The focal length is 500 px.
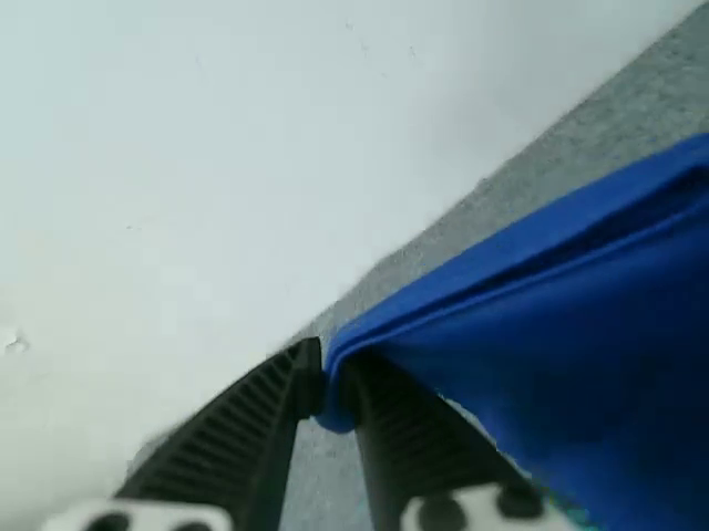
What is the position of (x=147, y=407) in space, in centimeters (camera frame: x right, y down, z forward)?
(-23.4, 16.1, 57.5)

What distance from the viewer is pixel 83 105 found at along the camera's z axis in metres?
0.374

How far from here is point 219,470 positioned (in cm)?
8.5

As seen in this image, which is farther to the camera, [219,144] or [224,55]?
[219,144]

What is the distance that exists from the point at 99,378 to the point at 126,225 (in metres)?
0.195

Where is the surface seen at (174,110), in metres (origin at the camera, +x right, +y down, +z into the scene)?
(-0.139, -0.123, 0.392)

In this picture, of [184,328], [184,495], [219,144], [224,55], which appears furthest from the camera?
[184,328]

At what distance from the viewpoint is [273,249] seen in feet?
1.600

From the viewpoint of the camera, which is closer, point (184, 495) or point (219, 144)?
point (184, 495)

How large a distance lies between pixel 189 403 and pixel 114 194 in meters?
0.278

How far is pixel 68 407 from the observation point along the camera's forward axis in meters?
0.544

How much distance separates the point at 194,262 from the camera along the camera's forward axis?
18.69 inches

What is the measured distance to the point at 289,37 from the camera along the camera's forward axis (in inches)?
15.06

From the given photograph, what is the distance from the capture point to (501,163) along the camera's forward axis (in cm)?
48.6

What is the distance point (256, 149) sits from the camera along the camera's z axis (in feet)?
1.401

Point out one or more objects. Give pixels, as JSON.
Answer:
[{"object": "blue shirt", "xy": [554, 331]}]

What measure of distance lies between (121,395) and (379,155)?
0.383m
